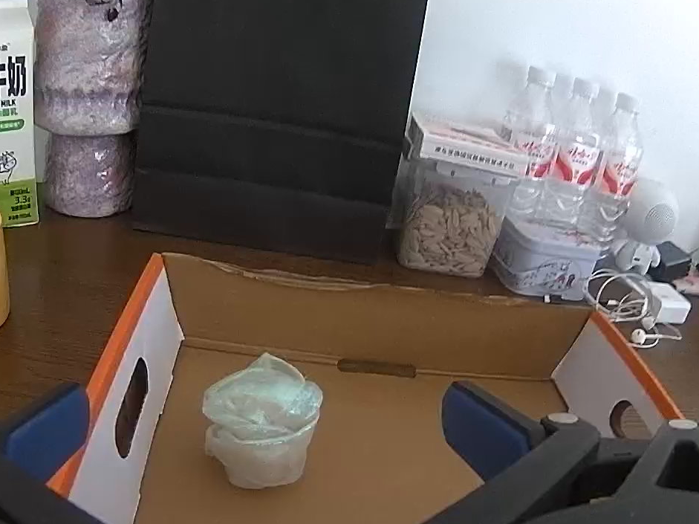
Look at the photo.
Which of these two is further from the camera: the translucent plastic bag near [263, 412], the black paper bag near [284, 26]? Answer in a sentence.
That's the black paper bag.
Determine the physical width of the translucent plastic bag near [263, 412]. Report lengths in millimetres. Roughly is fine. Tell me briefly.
Maybe 57 millimetres.
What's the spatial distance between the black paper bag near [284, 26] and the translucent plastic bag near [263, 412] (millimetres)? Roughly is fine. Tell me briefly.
Roughly 356 millimetres in a straight line.
